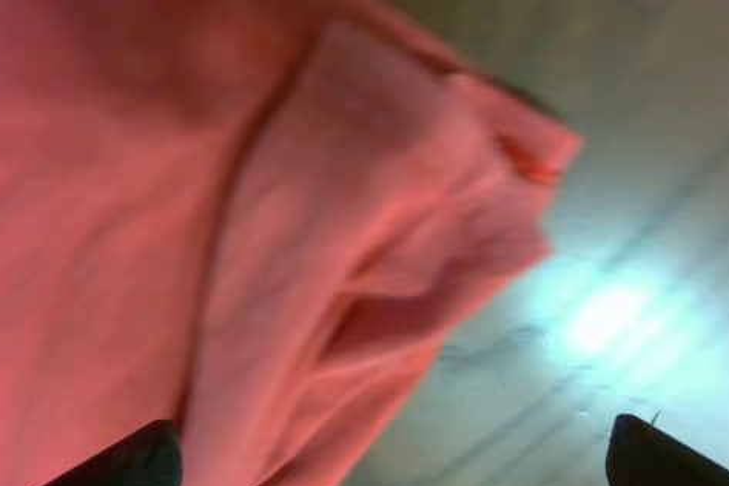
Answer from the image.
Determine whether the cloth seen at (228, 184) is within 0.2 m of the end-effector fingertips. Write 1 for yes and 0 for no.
1
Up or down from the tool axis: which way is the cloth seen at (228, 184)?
up
